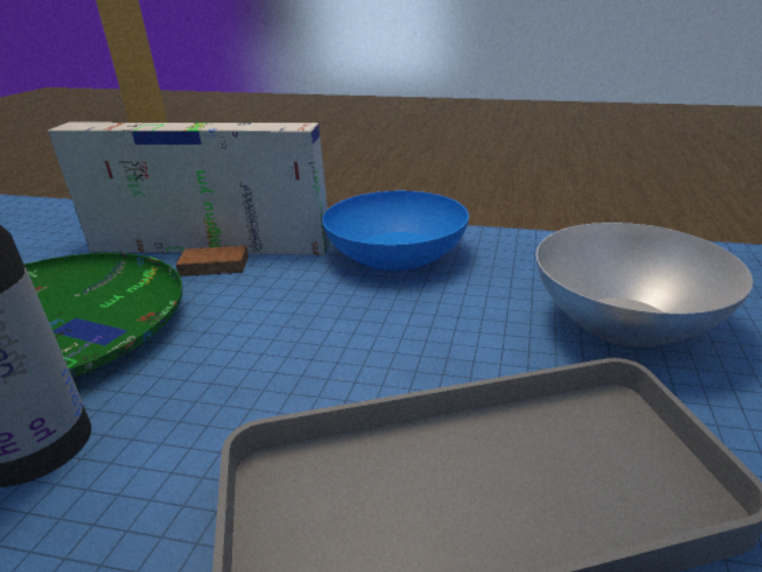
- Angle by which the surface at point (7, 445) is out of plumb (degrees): 0
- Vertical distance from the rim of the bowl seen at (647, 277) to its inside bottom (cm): 4.5
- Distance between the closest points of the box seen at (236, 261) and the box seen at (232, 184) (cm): 0.6
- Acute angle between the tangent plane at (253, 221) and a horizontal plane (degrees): 90
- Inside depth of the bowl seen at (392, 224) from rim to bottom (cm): 3.1
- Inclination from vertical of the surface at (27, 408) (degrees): 0
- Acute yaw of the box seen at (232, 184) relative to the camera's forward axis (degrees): 82
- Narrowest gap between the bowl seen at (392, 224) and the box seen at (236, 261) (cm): 6.9
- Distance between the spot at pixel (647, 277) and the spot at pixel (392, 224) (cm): 22.4
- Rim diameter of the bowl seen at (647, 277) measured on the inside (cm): 12.7
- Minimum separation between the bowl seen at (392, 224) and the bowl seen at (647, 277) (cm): 7.2
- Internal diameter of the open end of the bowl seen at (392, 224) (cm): 11.7
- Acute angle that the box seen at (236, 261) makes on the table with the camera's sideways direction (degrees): 3
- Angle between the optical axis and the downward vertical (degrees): 62
